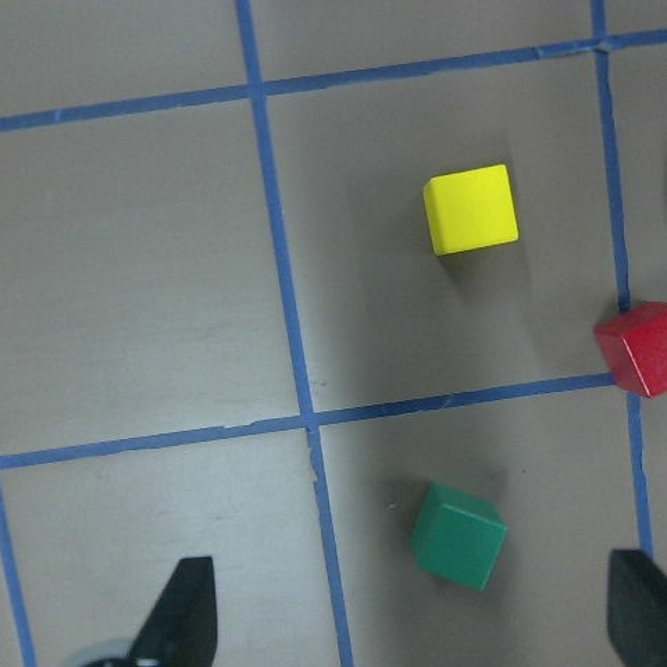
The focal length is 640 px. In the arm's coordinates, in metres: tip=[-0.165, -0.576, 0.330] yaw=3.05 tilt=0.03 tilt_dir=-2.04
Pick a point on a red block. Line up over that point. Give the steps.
Red block: at (651, 346)
Going straight down, the gripper lands at: (368, 378)
Error right in the picture ≈ 0.194 m
Error up in the picture ≈ 0.027 m
Picture right, in the arm's axes = (cos(yaw), sin(yaw)) = (cos(3.05), sin(3.05)) = (-0.996, 0.091)
Picture up, in the arm's axes = (-sin(yaw), cos(yaw)) = (-0.091, -0.996)
Move = error right × picture right + error up × picture up = 0.194 × (-0.996, 0.091) + 0.027 × (-0.091, -0.996) = (-0.196, -0.009) m
New position = tip + move = (-0.165, -0.576) + (-0.196, -0.009) = (-0.361, -0.585) m
Length of the move = √((-0.196)² + (-0.009)²) = 0.196 m
Lined up already (within 0.02 m)? 0.196 ≥ 0.02, so no
